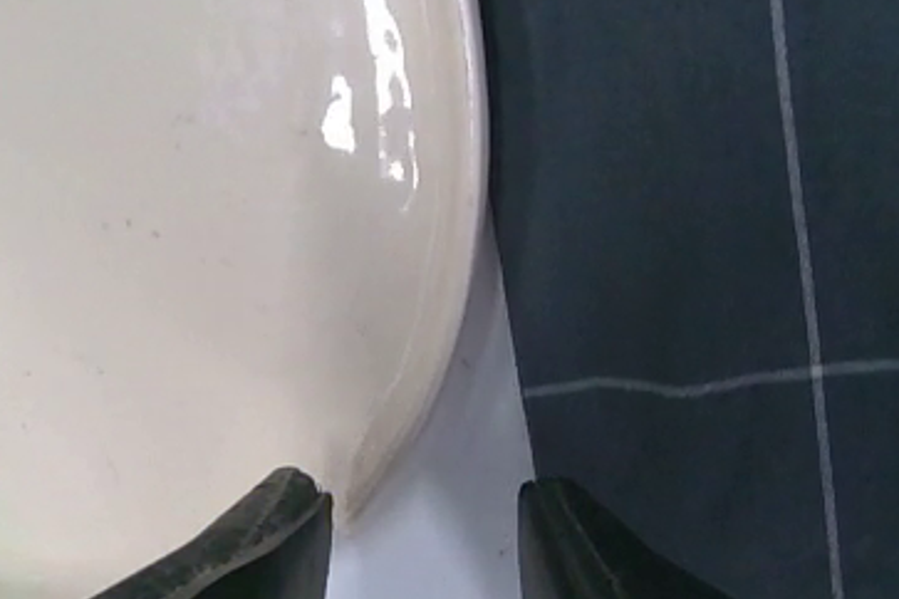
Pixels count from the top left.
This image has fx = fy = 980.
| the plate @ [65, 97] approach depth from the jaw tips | 5.6 cm |
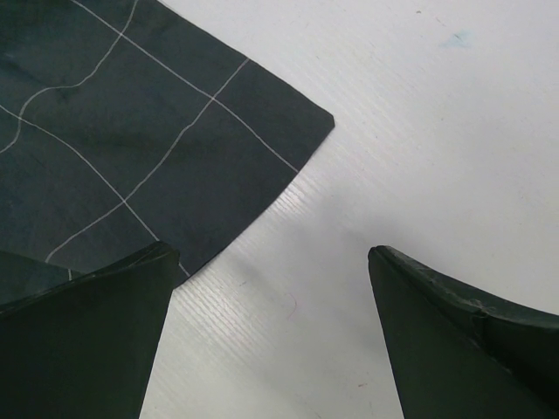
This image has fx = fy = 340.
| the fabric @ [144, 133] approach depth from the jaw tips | 10.3 cm |
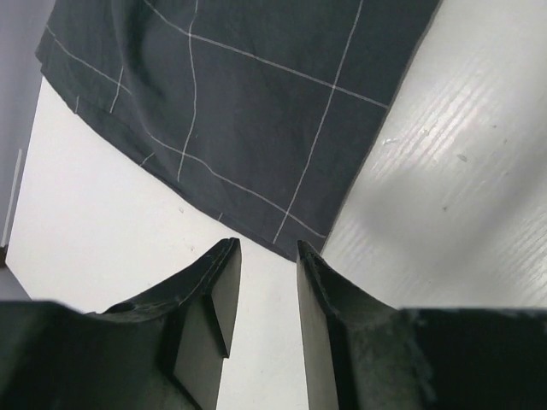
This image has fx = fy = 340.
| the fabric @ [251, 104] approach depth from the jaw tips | 11.8 cm |
